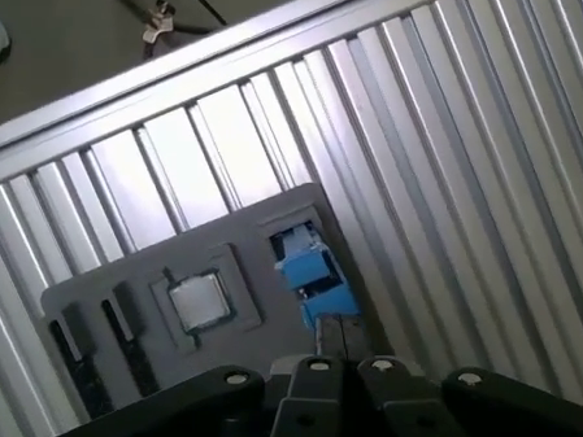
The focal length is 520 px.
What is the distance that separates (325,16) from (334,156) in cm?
9.5

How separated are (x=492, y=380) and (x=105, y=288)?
0.289 metres

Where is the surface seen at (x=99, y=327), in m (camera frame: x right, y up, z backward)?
(-0.127, -0.072, -0.346)

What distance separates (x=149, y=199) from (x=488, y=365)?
264 millimetres

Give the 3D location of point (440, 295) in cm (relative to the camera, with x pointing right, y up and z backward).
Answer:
(10.4, -5.3, -35.9)

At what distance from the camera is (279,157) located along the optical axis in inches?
13.71

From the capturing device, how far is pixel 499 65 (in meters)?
0.343

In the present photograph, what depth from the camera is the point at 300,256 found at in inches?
7.83

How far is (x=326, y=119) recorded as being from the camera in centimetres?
34.6

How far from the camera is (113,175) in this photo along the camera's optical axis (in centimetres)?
34.9

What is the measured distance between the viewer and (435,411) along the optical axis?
0.305ft

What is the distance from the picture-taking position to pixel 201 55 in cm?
33.8

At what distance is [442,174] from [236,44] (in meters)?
0.165

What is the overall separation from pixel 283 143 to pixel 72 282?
17.1 centimetres

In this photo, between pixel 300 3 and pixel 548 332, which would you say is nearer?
pixel 300 3

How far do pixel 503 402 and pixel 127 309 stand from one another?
281mm

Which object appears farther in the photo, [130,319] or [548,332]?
[548,332]

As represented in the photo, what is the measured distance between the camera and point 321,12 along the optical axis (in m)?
0.339

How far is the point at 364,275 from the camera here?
357mm

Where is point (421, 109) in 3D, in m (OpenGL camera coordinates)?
(0.089, 0.075, -0.345)
